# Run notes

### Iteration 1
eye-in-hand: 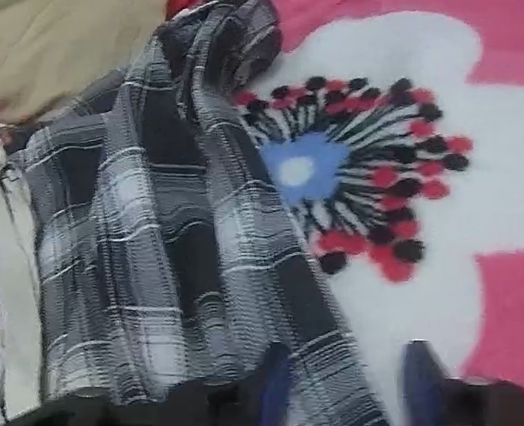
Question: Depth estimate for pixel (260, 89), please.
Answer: 28.5 centimetres

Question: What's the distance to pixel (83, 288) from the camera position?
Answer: 19.6 centimetres

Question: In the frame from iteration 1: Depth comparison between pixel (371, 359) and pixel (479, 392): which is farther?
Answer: pixel (371, 359)


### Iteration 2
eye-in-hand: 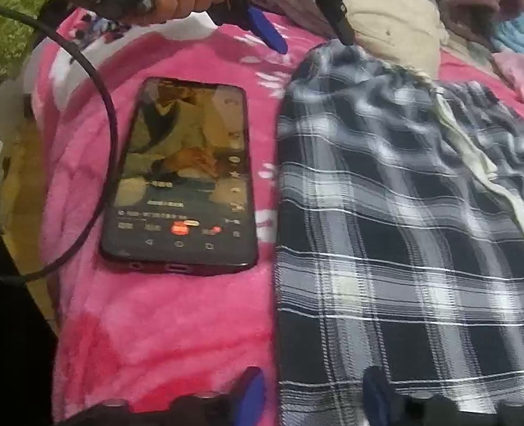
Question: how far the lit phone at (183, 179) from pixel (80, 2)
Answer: 12.8 centimetres

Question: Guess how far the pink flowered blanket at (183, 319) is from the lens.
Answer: 16.7 centimetres

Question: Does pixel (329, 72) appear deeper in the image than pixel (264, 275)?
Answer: yes


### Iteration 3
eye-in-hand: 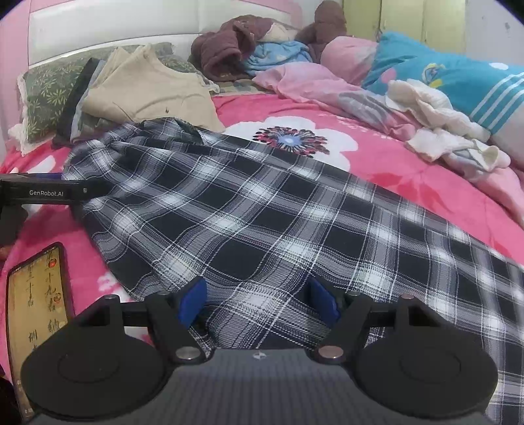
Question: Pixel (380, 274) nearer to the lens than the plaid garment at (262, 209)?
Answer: yes

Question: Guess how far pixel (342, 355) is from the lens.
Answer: 5.5 centimetres

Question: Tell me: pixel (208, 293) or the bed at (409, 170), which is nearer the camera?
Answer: pixel (208, 293)

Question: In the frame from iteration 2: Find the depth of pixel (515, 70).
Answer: 73.1 centimetres

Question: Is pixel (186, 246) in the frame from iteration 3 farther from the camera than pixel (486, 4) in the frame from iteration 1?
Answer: no


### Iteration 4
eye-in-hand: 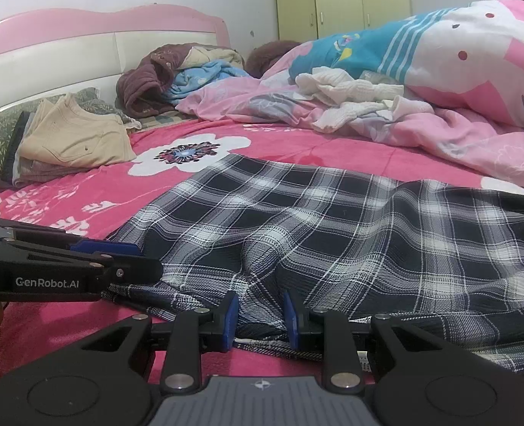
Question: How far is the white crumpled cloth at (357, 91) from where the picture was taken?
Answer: 55.9 centimetres

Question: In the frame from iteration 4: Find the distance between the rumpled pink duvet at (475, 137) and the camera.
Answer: 38.5 centimetres

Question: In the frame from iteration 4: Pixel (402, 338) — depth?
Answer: 7.2 centimetres

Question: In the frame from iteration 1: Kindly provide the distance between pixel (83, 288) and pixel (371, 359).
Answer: 10.3 centimetres

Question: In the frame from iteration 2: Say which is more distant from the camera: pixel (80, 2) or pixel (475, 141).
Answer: pixel (475, 141)

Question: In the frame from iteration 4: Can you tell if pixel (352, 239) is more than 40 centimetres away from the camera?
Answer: no

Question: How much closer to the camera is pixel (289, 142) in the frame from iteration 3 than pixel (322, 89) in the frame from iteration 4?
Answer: 22.6 centimetres

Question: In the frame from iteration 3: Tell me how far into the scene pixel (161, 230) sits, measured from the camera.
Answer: 18.0 centimetres

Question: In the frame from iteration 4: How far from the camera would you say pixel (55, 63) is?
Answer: 70.8 centimetres

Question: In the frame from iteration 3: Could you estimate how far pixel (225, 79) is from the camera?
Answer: 66.8 centimetres

